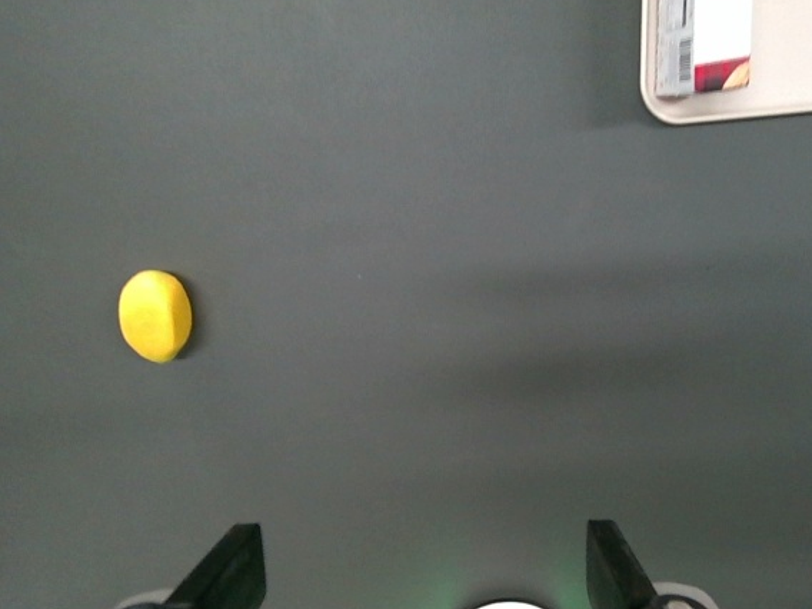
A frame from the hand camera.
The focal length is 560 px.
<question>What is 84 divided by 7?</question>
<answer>12</answer>
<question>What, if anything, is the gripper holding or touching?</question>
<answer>The gripper isn't holding or touching anything.</answer>
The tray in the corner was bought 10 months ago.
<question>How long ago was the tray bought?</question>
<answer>10 months ago</answer>
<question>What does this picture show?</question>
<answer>A smooth yellow oval object lies on a dark grey surface, with part of a pale tray holding a printed carton at the top right and gripper fingers at the bottom edge.</answer>
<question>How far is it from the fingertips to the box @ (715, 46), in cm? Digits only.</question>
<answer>41.1</answer>
